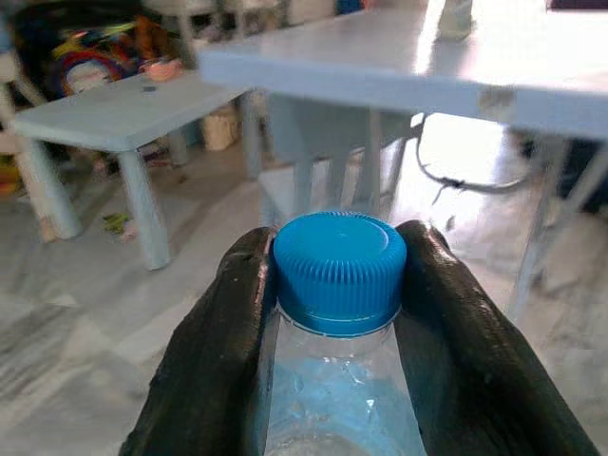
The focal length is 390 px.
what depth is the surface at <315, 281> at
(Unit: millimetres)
77
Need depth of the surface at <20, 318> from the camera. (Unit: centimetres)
110.1
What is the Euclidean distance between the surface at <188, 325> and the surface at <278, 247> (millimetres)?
26
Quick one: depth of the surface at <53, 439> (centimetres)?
83.6
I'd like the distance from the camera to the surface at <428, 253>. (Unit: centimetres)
7.9
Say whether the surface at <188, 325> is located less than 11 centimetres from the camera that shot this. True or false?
true
